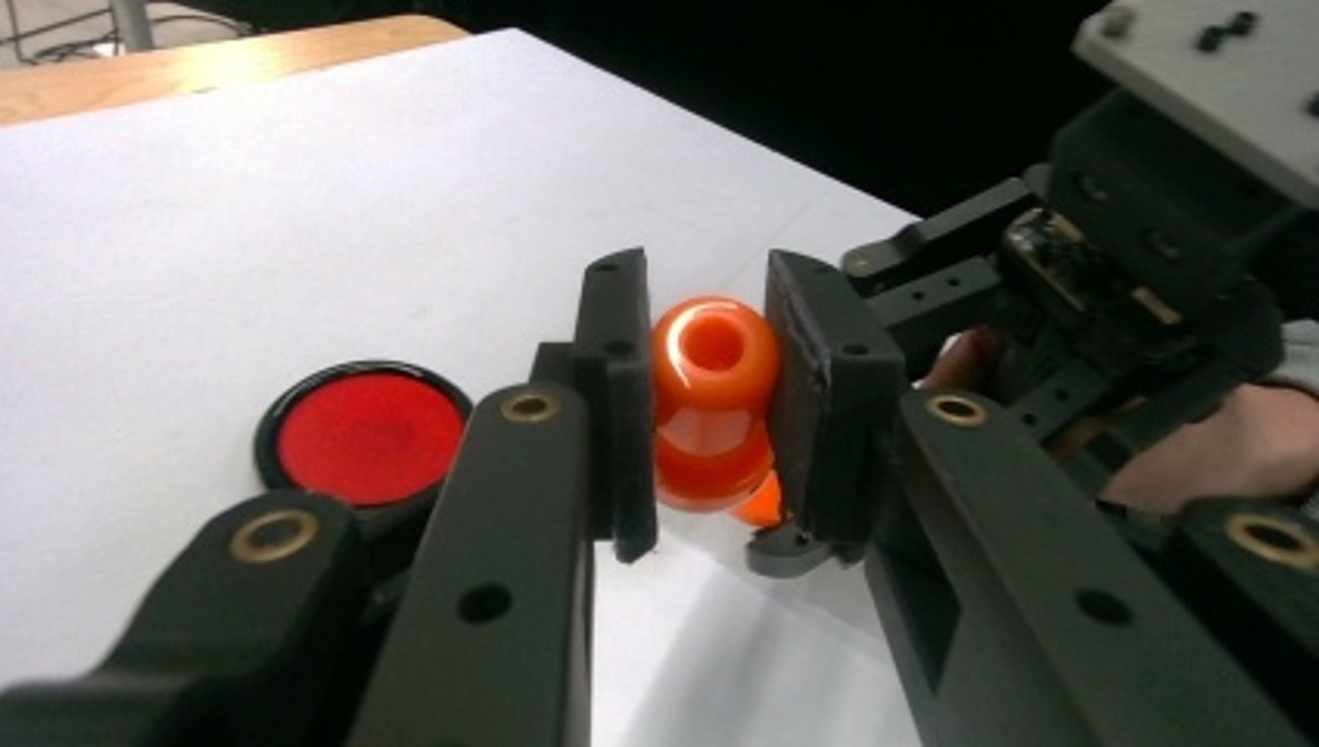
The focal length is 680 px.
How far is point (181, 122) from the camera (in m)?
0.34
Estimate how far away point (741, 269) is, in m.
0.37
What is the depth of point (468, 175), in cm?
37.2
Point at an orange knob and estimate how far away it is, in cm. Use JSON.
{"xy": [717, 347], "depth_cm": 10.3}
